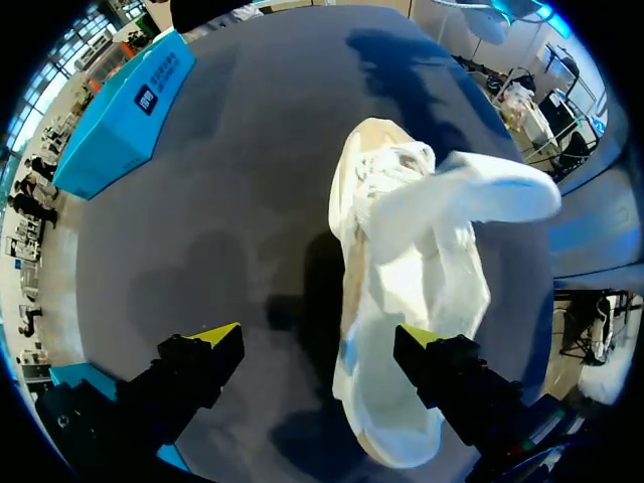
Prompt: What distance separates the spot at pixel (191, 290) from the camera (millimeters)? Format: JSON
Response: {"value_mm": 215}

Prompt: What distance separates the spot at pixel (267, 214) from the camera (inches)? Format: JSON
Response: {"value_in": 8.8}

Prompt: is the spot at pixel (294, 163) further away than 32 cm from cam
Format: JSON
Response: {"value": false}

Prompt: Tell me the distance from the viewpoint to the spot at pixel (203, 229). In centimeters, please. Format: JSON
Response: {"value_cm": 22.7}

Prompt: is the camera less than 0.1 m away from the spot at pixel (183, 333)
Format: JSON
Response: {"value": false}

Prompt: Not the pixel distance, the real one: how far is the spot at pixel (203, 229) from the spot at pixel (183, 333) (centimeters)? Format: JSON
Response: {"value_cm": 13.1}

